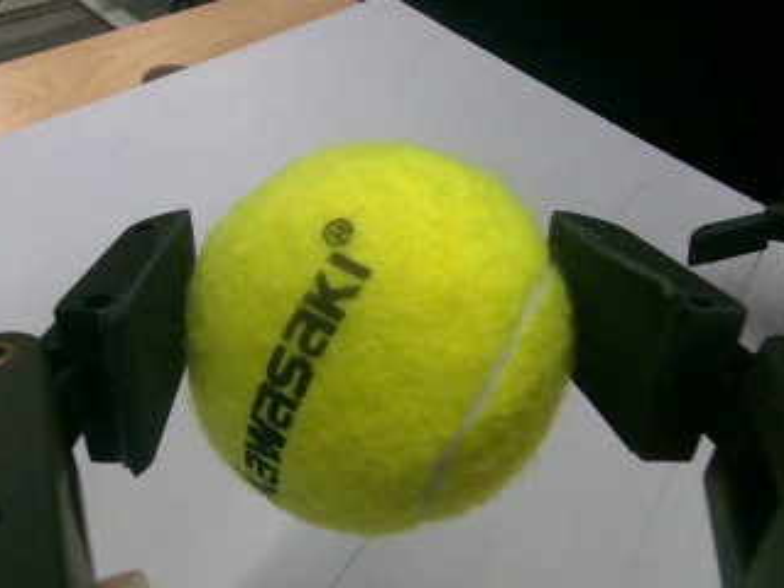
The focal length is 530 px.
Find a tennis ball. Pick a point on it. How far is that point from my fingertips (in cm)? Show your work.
Where the fingertips would meet: at (358, 271), depth ≈ 10.8 cm
Tennis ball: at (376, 334), depth ≈ 6.1 cm
Ahead = object depth − fingertip depth = 6.1 − 10.8 = -4.7 cm
Right of the fingertips ≈ 0.0 cm
Down from the fingertips ≈ 0.9 cm
Total distance = √(ahead² + right² + down²) = √((-4.7)² + 0.0² + 0.9²) = 4.8 cm
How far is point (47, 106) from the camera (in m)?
0.368
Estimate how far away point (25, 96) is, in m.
0.370
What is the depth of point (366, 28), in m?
0.480
